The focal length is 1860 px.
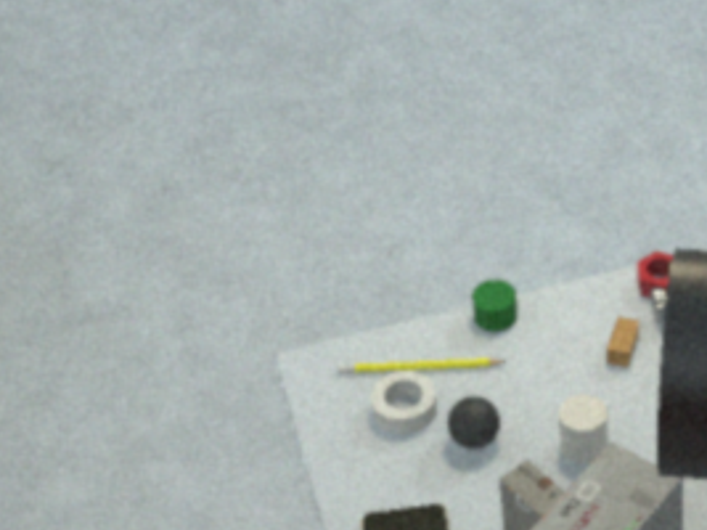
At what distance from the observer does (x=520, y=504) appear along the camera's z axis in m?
1.361

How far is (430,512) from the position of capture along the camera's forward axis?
4.705 ft

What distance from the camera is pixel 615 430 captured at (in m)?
1.481

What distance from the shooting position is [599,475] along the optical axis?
1200 millimetres
